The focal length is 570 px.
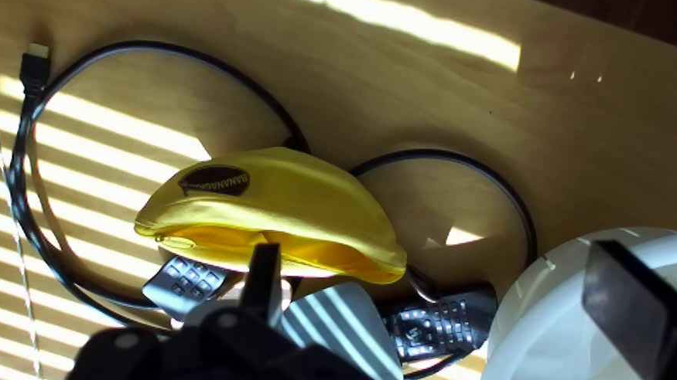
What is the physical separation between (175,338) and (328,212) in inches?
11.78

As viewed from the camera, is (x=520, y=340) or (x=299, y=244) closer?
(x=520, y=340)

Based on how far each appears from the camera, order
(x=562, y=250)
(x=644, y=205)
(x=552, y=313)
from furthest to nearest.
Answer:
(x=644, y=205) → (x=562, y=250) → (x=552, y=313)

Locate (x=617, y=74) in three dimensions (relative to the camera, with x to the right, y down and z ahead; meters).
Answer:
(0.206, -0.086, 0.424)

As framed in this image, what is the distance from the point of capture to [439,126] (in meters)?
0.44

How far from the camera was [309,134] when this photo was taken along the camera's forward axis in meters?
0.45

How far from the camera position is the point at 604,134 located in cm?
43.6

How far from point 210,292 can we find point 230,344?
0.37m

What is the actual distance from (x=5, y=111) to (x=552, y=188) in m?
0.44

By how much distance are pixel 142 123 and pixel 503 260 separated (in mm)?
313

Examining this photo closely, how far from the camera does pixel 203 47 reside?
0.43 meters

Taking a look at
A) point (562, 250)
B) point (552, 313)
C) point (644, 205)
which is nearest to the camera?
point (552, 313)

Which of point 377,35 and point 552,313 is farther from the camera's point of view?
point 377,35

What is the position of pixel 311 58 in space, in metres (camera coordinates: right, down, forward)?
(-0.021, -0.100, 0.432)

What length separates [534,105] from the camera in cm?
43.3

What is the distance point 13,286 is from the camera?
499mm

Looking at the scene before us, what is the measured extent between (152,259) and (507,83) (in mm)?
323

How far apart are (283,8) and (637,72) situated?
10.47 inches

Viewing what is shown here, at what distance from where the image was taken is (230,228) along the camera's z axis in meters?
0.42

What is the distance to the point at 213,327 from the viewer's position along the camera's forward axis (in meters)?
0.11

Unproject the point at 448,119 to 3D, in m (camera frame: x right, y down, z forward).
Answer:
(0.085, -0.055, 0.439)

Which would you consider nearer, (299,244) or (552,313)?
(552,313)

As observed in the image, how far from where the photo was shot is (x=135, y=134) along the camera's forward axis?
45.5 cm
